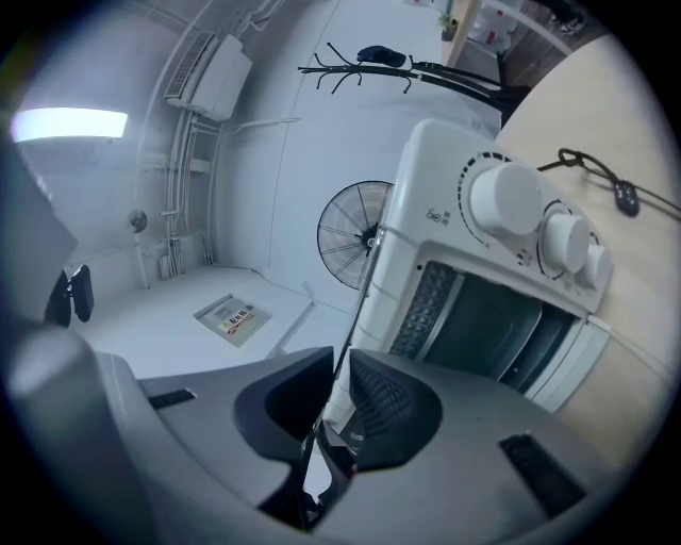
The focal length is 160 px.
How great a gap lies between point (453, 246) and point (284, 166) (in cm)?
178.8

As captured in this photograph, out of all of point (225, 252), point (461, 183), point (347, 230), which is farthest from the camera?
point (225, 252)

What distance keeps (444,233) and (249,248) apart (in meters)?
2.10

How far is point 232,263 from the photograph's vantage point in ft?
6.31

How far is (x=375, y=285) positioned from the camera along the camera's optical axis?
9.4cm

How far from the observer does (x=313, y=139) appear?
1275 millimetres

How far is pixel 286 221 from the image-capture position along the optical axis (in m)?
1.59

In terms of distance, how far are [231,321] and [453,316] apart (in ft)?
4.94

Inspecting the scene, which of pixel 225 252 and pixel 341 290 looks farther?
pixel 225 252

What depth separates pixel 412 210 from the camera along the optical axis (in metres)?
0.08

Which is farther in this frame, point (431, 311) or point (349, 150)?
point (349, 150)

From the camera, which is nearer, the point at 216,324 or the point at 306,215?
the point at 216,324

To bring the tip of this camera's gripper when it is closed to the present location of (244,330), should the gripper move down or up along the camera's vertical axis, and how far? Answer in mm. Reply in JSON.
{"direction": "down", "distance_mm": 456}

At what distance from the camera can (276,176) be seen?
57.60 inches

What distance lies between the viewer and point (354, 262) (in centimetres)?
112.8

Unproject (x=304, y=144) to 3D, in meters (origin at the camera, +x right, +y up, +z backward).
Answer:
(-0.348, 1.183, -1.304)

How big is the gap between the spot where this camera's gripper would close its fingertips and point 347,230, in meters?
1.03

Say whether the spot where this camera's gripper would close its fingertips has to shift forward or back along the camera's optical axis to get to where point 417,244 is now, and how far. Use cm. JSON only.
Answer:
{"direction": "back", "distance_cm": 2.5}

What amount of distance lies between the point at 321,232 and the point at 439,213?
1.07 metres

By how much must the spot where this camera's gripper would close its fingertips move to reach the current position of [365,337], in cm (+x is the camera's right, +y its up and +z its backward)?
(2.6, -0.1, -1.0)

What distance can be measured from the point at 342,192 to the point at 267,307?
119.6 cm

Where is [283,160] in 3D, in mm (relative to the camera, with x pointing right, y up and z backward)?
(-581, 1081, -1395)

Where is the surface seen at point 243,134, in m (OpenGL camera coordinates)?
(-1.143, 1.547, -1.376)

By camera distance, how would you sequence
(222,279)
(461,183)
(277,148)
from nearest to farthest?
(461,183) → (277,148) → (222,279)

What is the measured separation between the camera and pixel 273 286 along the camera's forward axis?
1.76 metres

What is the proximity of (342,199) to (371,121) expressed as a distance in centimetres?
87.7

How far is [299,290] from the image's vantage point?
1.76m
